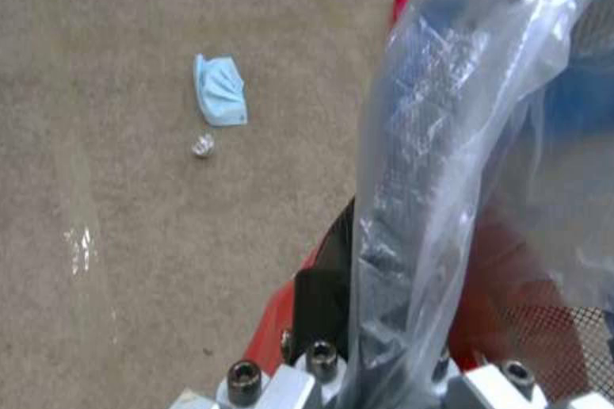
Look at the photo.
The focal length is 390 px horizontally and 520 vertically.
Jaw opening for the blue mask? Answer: Looks like 0.078m.
